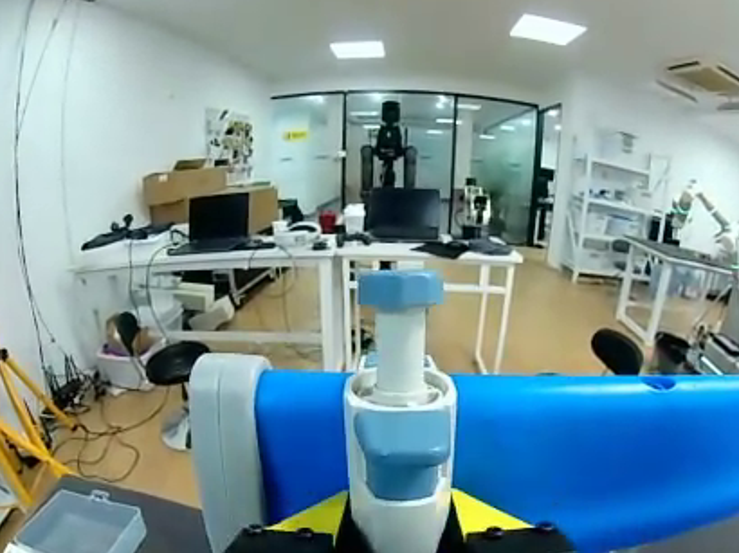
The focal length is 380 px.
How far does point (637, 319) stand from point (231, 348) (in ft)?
10.963

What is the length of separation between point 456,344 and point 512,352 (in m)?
0.366

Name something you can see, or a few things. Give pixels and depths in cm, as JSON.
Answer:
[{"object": "blue-topped stand", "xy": [613, 451], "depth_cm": 9.7}]

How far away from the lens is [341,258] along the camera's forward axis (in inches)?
64.11

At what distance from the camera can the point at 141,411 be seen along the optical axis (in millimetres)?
1670

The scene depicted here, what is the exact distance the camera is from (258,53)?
12.922 ft

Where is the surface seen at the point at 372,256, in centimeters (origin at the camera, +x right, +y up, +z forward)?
(1.1, 8.2, 157.7)

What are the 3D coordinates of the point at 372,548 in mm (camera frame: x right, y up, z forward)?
(0, -68, 79)

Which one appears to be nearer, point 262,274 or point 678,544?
point 678,544

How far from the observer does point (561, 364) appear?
211.8 centimetres

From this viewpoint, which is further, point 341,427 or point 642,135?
point 642,135

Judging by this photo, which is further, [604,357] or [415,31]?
[415,31]

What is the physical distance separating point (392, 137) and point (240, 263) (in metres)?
1.690

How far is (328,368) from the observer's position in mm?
1789

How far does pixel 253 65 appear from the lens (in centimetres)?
438.4

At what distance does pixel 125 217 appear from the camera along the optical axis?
1.811 meters

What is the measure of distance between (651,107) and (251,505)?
5333 mm

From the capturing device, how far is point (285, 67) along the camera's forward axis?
461.8 cm
